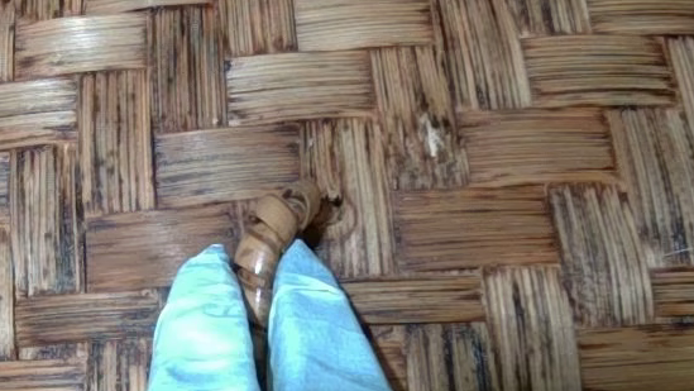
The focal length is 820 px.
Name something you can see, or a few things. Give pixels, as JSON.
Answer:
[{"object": "woven lid", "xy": [253, 146]}, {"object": "wide round lid", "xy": [379, 146]}]

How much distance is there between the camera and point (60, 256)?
0.155 meters

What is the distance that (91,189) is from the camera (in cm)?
15.9

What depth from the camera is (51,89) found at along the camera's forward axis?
0.541 feet

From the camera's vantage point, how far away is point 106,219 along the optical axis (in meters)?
0.158

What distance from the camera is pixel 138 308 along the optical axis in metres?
0.153

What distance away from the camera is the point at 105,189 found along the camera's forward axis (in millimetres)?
160
